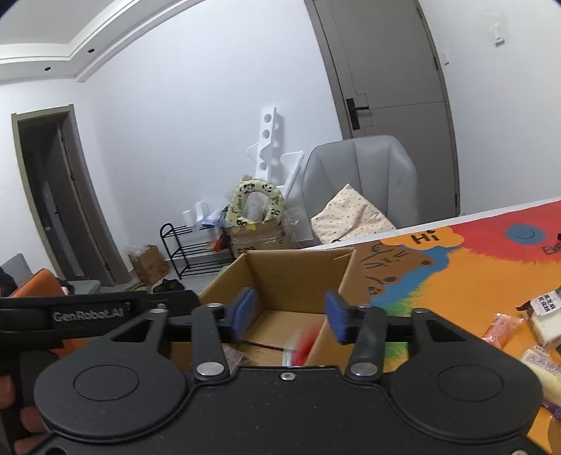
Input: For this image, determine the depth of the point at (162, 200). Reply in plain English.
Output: The point at (162, 200) has a depth from the camera of 2.19 m.
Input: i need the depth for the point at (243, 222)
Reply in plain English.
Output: The point at (243, 222) has a depth from the camera of 1.79 m.
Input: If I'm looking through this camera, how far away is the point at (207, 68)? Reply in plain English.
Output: The estimated depth of the point at (207, 68) from the camera is 1.70 m.
